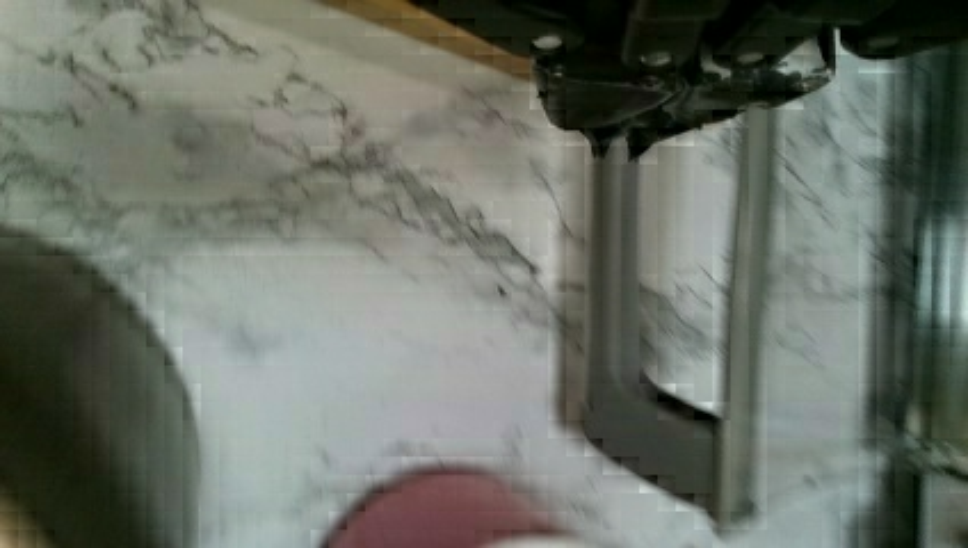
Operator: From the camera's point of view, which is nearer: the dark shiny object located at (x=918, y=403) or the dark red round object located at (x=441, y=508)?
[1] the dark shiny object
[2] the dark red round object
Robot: 2
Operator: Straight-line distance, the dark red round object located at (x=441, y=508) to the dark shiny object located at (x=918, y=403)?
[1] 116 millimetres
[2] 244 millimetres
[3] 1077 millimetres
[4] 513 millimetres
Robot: 2
